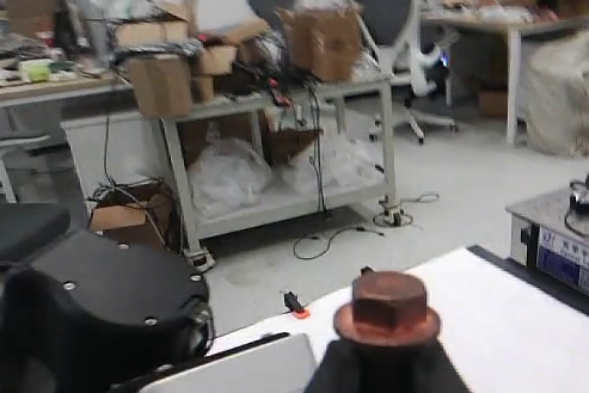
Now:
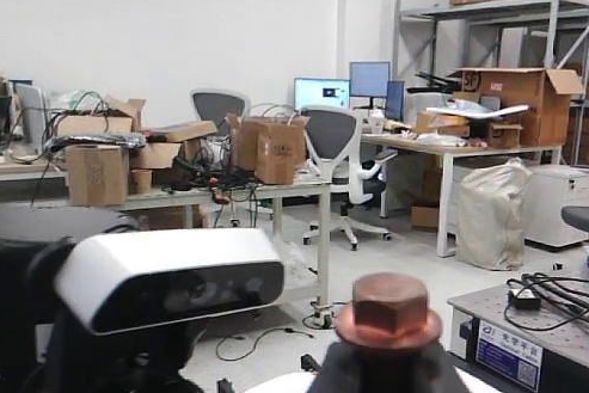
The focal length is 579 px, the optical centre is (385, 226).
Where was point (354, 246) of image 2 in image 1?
[421, 140]
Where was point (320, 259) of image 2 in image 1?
[386, 158]
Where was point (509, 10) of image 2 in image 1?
out of view
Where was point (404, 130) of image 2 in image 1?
[466, 7]
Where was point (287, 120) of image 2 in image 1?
[339, 11]
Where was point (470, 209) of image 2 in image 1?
[540, 93]
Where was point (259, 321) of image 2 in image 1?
[331, 221]
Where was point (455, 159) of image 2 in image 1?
[523, 37]
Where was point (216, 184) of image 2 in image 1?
[276, 86]
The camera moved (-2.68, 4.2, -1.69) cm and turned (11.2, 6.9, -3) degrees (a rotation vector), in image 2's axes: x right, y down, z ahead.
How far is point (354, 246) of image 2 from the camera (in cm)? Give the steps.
In image 1: (421, 140)
Lens distortion: small
With the camera's turn undone = (421, 140) rotated by (-11.2, -6.9, 3) degrees = (352, 254)
Disparity in y = 254 − 246 = 8 px, too small to triangulate
Depth by eye ≈ 440.9 cm
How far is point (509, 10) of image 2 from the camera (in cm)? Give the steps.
In image 1: out of view, so can't triangulate
Depth by eye ≈ 496.4 cm
